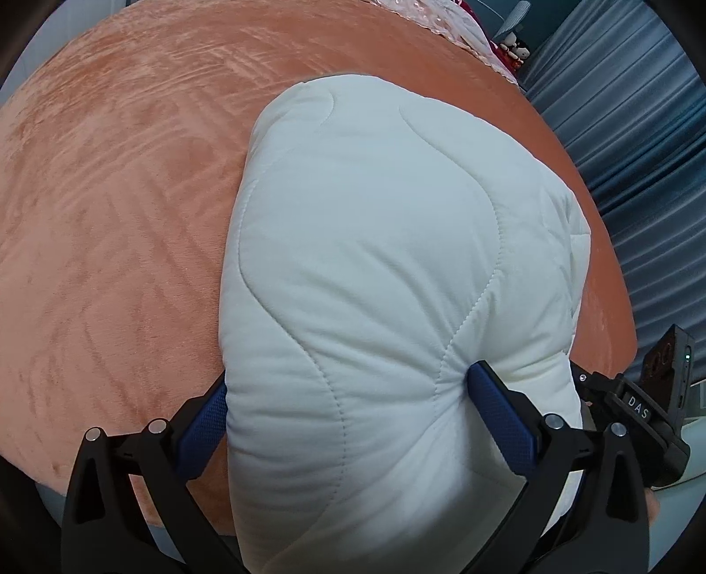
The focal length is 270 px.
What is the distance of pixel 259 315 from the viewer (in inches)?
3.76

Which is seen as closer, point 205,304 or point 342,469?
point 342,469

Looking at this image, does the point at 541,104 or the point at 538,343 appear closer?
the point at 538,343

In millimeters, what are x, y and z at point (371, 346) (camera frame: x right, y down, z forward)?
(6, 21, 92)

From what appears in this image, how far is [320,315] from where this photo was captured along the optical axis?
3.60 inches

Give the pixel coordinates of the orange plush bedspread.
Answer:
(110, 199)

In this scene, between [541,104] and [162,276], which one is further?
[541,104]

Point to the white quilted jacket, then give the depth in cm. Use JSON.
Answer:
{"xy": [388, 274], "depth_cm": 9.7}

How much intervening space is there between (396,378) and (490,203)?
9.0 centimetres

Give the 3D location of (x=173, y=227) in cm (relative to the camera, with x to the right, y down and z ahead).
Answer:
(-11.4, -3.7, 14.2)

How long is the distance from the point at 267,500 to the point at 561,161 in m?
1.051

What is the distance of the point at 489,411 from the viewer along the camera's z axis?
86 millimetres

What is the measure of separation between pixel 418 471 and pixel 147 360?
142 millimetres

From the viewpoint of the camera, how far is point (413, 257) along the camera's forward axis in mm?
99

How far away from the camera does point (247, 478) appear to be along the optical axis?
0.087 metres

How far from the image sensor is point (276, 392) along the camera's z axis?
86 mm

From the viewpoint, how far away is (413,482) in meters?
0.087

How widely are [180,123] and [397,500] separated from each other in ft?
0.967

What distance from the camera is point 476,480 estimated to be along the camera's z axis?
3.56 inches
